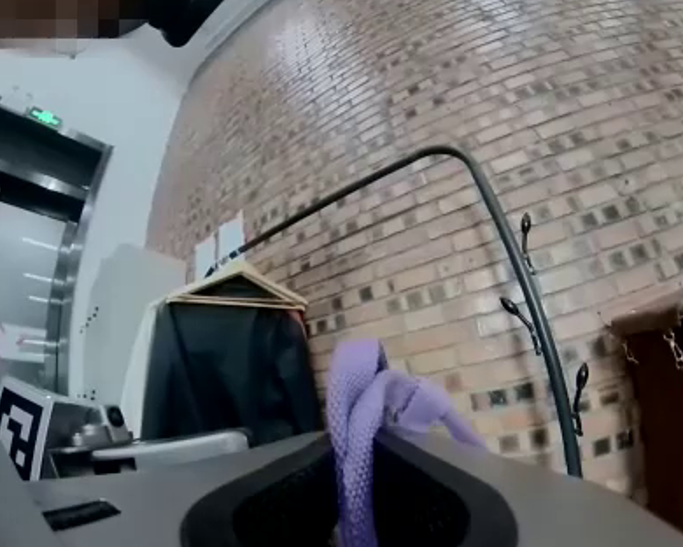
At what distance from the camera does the brick wall at (443, 272) appear, in inches?
roughly 28.2 inches

Find the depth of the spot at pixel (577, 123). In inches, please.
roughly 22.6 inches

need distance the brick wall at (443, 272) to the spot at pixel (197, 177)
In inches, please.
roughly 75.0 inches

Which is closer: the spot at pixel (293, 291), the spot at pixel (140, 211)?
the spot at pixel (293, 291)

What's the straight distance from the spot at pixel (140, 211) over to the spot at pixel (533, 304), in inches?
roughly 121.2 inches

Between the spot at pixel (146, 428) and the spot at pixel (293, 291), how far is it, in inches?
roughly 25.7 inches

How far back from the spot at pixel (533, 304) is the spot at pixel (384, 116) along the optical axis, in inches?
roughly 23.1 inches

